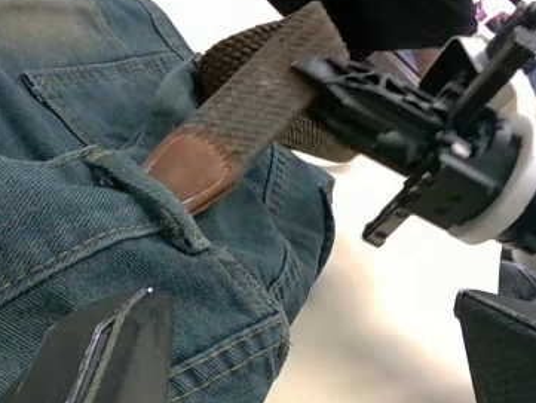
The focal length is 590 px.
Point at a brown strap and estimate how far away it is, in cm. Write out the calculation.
Position in the image: (205, 156)
Edges: (228, 82), (278, 134)
Apparent span = √((278 − 228)² + (134 − 82)²) = 72 px
Real span ≈ 2.7 cm
Distance from the camera = focal length × real span ÷ apparent span = 590 × 2.7 ÷ 72 = 22.1 cm
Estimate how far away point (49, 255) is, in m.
0.164
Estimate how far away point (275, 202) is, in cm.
28.0
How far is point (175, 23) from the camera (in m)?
0.384
